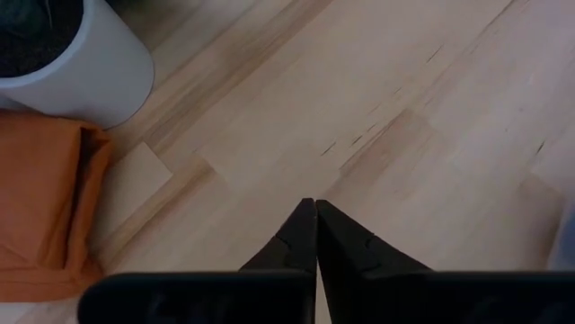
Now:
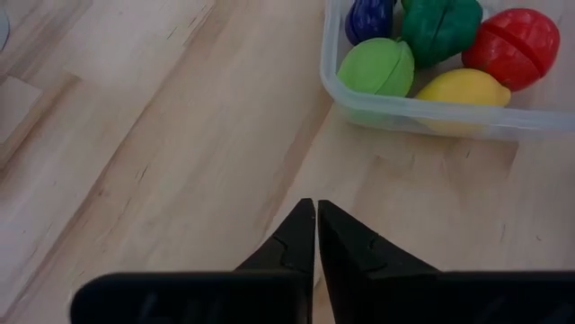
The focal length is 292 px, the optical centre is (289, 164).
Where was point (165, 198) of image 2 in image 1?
out of view
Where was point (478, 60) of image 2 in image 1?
out of view
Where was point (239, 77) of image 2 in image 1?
[398, 238]
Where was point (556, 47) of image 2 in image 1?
out of view
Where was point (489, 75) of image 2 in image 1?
out of view
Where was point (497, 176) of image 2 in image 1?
out of view
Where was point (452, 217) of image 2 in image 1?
out of view
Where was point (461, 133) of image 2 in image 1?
out of view
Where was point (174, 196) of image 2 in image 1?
out of view
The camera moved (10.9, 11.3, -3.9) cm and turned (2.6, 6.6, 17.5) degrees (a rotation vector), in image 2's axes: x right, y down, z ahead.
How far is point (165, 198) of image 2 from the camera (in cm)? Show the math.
Match in image 1: out of view, so can't triangulate
Depth ≈ 22.1 cm
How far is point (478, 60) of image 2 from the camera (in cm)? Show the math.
Match in image 1: out of view, so can't triangulate
Depth ≈ 19.5 cm
